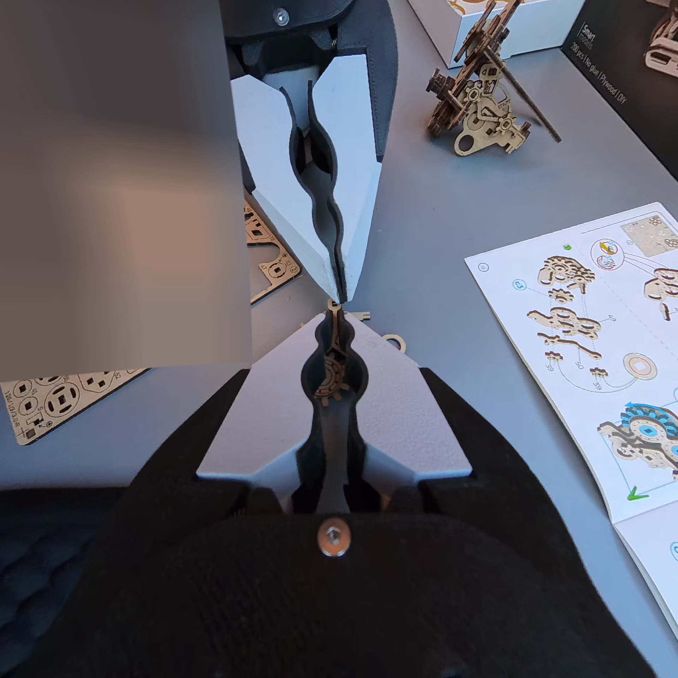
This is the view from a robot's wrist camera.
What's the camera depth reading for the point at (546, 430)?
14.6cm

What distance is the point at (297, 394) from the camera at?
8.5cm

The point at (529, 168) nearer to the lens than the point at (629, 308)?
No

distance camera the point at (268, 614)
4.2cm

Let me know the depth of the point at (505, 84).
23.9cm

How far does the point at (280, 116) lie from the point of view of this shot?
12.0cm

